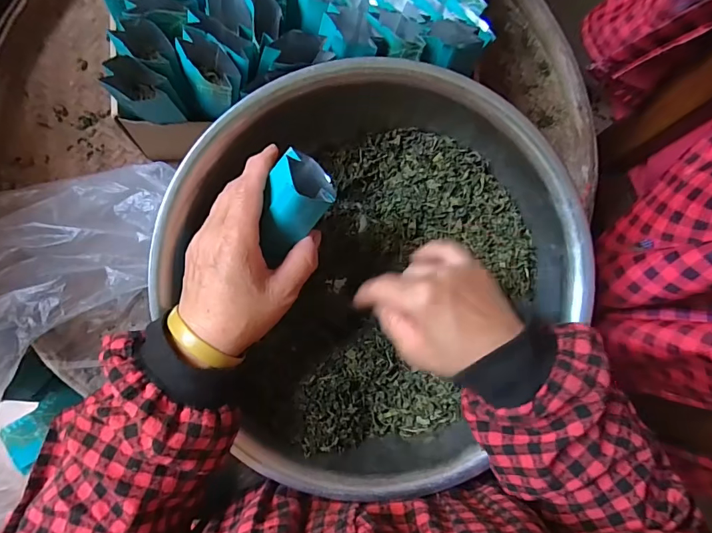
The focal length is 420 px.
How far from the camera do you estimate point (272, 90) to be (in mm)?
318

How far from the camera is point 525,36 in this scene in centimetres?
50.3

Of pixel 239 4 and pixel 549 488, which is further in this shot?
pixel 239 4

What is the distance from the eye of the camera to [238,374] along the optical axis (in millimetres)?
362

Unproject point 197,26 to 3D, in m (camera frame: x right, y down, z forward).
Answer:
(-0.119, -0.180, 0.318)

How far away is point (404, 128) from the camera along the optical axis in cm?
38.7

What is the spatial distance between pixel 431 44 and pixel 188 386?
31.6 cm

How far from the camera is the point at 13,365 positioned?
297mm

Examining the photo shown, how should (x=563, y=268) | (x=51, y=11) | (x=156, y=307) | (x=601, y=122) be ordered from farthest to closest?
(x=601, y=122)
(x=51, y=11)
(x=563, y=268)
(x=156, y=307)

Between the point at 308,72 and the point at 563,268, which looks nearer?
the point at 308,72

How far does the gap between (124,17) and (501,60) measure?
389mm

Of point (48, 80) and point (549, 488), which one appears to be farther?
point (48, 80)

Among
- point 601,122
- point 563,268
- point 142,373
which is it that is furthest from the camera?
point 601,122

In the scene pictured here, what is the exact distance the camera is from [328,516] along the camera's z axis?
11.49 inches

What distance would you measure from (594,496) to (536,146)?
25.6 cm

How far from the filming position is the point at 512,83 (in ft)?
1.620

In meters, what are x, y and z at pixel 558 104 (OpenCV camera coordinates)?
(0.228, -0.183, 0.500)

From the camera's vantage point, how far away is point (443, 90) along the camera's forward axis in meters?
0.337

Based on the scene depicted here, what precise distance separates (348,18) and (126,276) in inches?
11.17

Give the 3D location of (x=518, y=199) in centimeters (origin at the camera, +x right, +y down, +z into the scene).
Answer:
(14.1, -5.8, 38.0)

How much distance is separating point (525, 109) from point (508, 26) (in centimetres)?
10.1

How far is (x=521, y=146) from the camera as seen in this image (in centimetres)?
34.2

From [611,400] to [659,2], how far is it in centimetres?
41.0
